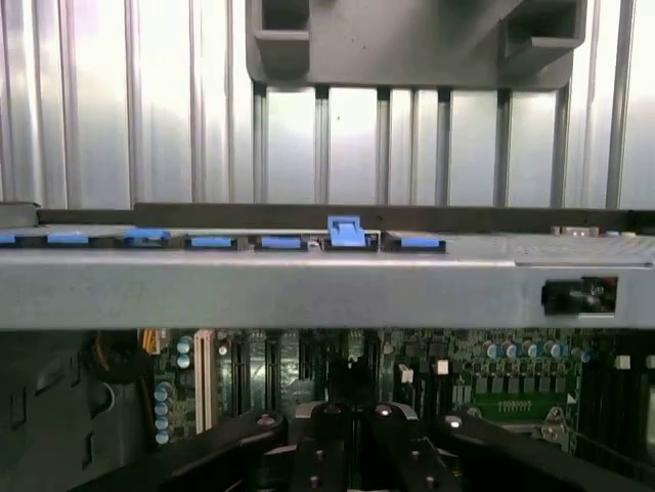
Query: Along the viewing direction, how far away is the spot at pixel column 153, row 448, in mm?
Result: Roughly 251 mm from the viewpoint.
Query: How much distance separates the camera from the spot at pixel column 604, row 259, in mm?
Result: The spot at pixel column 604, row 259 sits about 103 mm away.
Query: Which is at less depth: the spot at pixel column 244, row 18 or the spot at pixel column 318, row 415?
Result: Going with the spot at pixel column 318, row 415.
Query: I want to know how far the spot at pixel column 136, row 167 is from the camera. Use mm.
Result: The spot at pixel column 136, row 167 sits about 254 mm away.
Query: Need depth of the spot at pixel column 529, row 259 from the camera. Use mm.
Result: About 105 mm from the camera.
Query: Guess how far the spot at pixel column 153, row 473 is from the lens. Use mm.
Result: Estimated at 77 mm.
